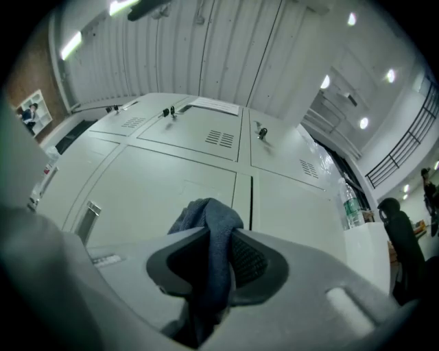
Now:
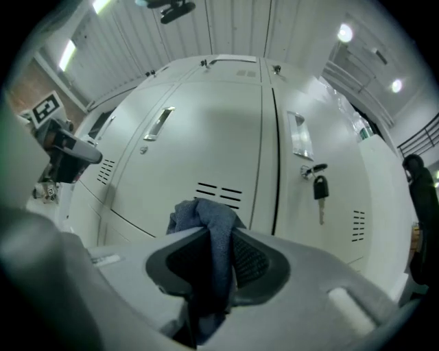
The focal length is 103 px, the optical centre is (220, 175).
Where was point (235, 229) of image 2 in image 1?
on the gripper
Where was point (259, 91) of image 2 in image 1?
[229, 188]
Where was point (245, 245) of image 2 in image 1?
on the gripper
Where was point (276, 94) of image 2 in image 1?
[255, 195]
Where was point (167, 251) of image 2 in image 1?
on the gripper
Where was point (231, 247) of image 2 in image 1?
on the gripper
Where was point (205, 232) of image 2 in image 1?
on the gripper
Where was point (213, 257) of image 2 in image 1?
on the gripper
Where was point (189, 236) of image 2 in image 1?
on the gripper
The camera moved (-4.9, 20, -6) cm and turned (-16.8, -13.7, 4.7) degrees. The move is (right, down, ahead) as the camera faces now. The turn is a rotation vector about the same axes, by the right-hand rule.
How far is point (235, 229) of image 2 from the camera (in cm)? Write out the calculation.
Match in image 1: it moves with the camera, so can't triangulate
Estimated depth ≈ 9.9 cm
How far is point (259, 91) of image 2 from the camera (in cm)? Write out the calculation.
Match in image 1: (229, 188)
Lens distortion: too large to triangulate
Estimated depth ≈ 22.9 cm
